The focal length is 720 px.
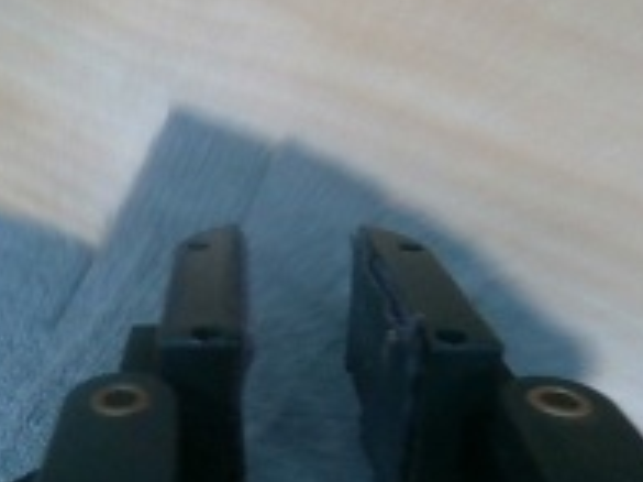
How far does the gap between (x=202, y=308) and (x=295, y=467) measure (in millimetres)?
44

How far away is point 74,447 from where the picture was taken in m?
0.062

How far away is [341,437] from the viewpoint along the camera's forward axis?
0.373 feet

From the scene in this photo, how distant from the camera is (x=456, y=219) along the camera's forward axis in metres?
0.152

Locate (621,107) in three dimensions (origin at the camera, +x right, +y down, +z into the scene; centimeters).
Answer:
(6.5, -2.9, 16.6)

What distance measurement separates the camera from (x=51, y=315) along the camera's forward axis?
12.9 centimetres

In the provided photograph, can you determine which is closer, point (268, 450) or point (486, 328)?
point (486, 328)

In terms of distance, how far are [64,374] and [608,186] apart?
0.378 ft

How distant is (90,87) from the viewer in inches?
6.29

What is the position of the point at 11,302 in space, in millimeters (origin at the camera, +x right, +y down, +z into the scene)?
(-59, 12, 130)

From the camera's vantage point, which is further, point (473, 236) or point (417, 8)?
point (417, 8)

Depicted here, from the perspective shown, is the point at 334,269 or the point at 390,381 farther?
the point at 334,269

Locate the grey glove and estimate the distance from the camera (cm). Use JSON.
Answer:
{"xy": [24, 358], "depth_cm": 12.5}

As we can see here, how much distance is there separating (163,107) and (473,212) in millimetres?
71

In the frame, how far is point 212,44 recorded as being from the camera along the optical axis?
0.167 meters

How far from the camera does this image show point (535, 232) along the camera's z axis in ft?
0.497

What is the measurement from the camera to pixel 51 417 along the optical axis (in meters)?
0.103
